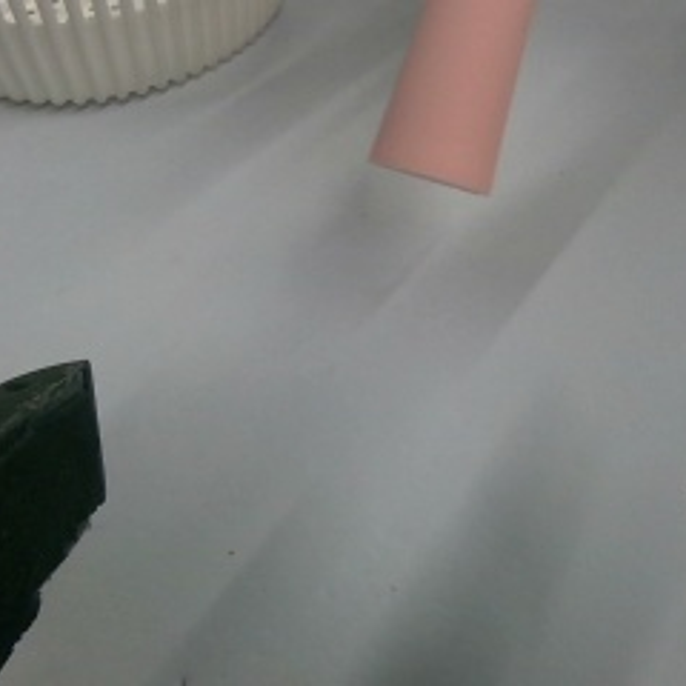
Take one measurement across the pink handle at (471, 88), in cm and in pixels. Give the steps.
True size ≈ 2.9 cm
Edges: (400, 72), (511, 98)
Size in the image = √((511 − 400)² + (98 − 72)²) = 114 px
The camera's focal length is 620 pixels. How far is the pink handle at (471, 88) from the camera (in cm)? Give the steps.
Depth = focal length × true size ÷ size in the image = 620 × 2.9 ÷ 114 = 15.8 cm
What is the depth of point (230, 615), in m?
0.13
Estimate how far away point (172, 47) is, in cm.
21.2
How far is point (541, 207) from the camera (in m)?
0.21
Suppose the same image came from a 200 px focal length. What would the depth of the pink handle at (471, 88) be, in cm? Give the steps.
Depth = focal length × true size ÷ size in the image = 200 × 2.9 ÷ 114 = 5.1 cm
